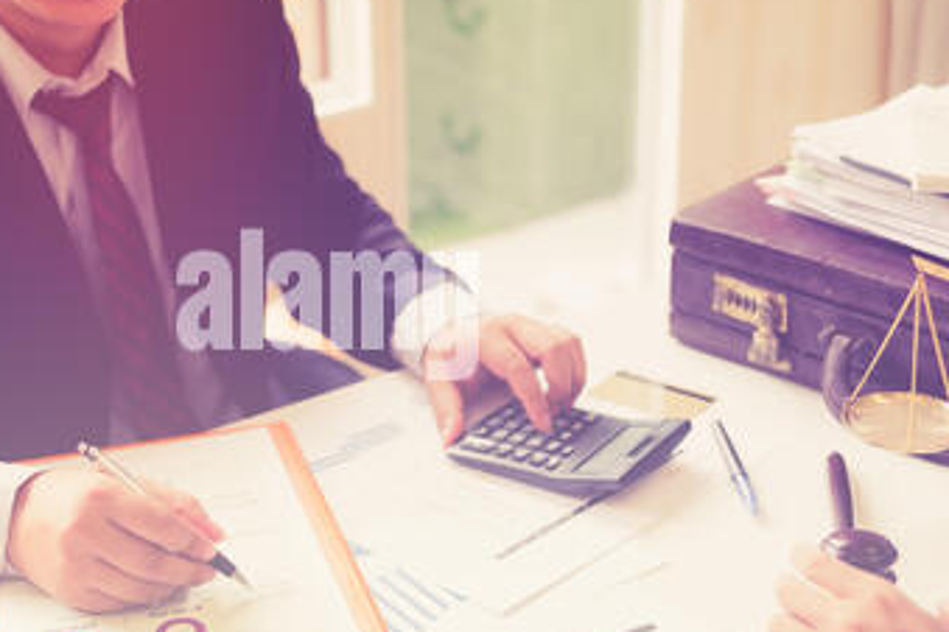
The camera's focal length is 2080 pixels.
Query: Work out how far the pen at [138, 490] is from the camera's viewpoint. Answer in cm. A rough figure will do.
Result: Roughly 123 cm.
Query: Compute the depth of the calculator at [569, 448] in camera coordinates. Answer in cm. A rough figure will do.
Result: 133 cm.
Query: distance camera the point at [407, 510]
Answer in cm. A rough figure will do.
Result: Roughly 130 cm.
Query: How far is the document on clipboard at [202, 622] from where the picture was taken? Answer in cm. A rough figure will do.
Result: Approximately 119 cm.
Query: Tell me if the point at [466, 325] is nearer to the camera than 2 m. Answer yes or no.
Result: Yes.
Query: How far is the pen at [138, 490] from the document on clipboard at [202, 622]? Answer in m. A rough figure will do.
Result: roughly 0.09 m
